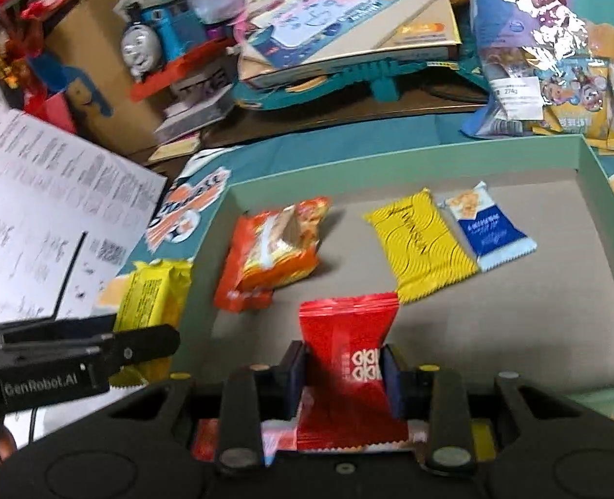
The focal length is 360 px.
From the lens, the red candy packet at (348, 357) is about 13.5 cm away.
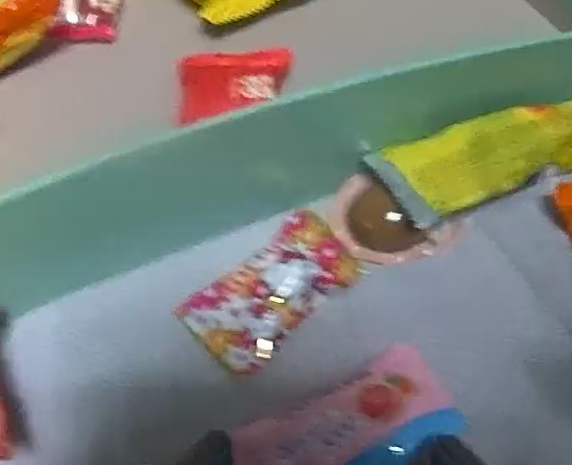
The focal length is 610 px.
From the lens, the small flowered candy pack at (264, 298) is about 20.4 cm away.
